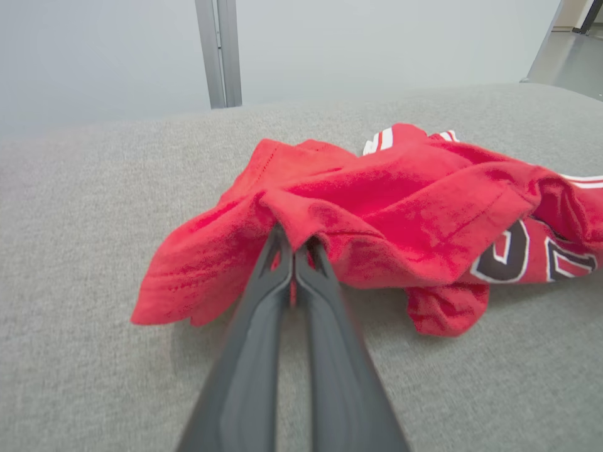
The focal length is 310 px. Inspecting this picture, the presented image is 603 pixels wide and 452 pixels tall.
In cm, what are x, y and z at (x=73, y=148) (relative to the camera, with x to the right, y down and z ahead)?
(-22.4, -7.7, 28.3)

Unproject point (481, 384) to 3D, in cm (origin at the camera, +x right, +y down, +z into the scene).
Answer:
(8.9, 7.8, 15.5)

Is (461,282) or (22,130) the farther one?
(22,130)

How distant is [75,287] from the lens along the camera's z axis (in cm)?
16.9

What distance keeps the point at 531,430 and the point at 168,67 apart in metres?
0.716

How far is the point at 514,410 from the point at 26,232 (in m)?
0.306

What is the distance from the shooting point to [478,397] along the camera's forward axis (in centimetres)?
15.1

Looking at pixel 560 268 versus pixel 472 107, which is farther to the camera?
pixel 472 107

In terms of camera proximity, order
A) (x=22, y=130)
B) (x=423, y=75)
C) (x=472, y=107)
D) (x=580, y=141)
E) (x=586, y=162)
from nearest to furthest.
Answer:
(x=586, y=162) < (x=580, y=141) < (x=472, y=107) < (x=22, y=130) < (x=423, y=75)

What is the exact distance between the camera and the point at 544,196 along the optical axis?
6.55 inches

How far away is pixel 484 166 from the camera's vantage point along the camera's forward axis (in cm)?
14.5

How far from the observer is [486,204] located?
135 mm

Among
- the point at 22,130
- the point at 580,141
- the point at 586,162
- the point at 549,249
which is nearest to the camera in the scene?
the point at 549,249

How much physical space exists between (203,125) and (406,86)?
70.2cm

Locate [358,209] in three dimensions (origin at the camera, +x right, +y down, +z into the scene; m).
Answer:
(0.026, -0.007, 0.138)

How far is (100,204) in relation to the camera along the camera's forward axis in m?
0.220

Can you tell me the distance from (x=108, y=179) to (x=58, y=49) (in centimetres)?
46.6

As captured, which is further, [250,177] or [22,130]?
[22,130]

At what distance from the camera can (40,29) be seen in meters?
0.471

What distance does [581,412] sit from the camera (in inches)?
5.96

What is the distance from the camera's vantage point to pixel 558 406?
0.499 ft

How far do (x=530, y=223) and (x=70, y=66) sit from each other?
0.717 meters

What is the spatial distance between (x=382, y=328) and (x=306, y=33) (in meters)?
0.678
